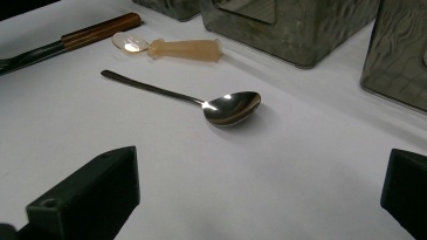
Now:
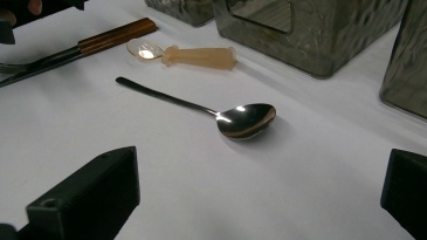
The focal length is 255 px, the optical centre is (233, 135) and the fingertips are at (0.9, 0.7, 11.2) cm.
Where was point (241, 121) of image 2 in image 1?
[227, 109]
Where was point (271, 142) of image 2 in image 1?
[257, 127]
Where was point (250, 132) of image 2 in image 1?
[236, 119]
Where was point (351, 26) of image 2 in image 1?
[332, 18]
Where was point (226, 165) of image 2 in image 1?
[212, 151]
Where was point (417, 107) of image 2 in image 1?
[395, 92]
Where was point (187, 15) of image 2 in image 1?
[173, 10]
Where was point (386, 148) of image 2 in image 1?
[367, 131]
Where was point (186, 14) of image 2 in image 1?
[172, 9]
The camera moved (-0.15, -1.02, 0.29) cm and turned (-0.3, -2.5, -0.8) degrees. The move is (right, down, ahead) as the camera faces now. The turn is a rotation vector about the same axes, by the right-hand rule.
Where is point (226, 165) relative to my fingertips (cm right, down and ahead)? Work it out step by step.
Same point in image 1: (212, 151)
Lens distortion: small
Corrected for the turn = (212, 151) rotated by (0.3, 2.5, 0.8) degrees = (223, 149)
Disparity in y = 149 - 165 = -16 px
Pixels from centre = 149 - 135 = 14 px
Depth = (focal length * move down - pixels from centre * move ahead) / disparity = (255 * (-1.02) - 14 * 0.29) / (-16) = (-260.1 - 4.06) / (-16) = -264.16 / (-16) = 16.5 cm
Right of the camera = (x - centre x) * depth / focal length = (226 - 233) * 16.5 / 255 = -0.5 cm
Down from the camera = (y - centre y) * depth / focal length = (165 - 135) * 16.5 / 255 = 1.9 cm
From the fingertips = (right, down, depth) - fingertips = (-0.5, 1.9, 16.5) - (0.9, 0.7, 11.2) = (-1.4, 1.2, 5.3) cm
Would closing now pinch that exact spot? no
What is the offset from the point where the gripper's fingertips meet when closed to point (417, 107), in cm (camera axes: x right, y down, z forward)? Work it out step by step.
Same point in image 1: (395, 92)
Lens distortion: small
Corrected for the turn = (395, 92) rotated by (0.3, 2.5, 0.8) degrees = (412, 92)
Disparity in y = 92 - 107 = -15 px
Pixels from centre = 92 - 135 = -43 px
Depth = (focal length * move down - pixels from centre * move ahead) / disparity = (255 * (-1.02) - (-43) * 0.29) / (-15) = (-260.1 - (-12.47)) / (-15) = -247.63 / (-15) = 16.5 cm
Right of the camera = (x - centre x) * depth / focal length = (417 - 233) * 16.5 / 255 = 11.9 cm
Down from the camera = (y - centre y) * depth / focal length = (107 - 135) * 16.5 / 255 = -1.8 cm
From the fingertips = (right, down, depth) - fingertips = (11.9, -1.8, 16.5) - (0.9, 0.7, 11.2) = (11.0, -2.5, 5.3) cm
Would closing now pinch that exact spot? no
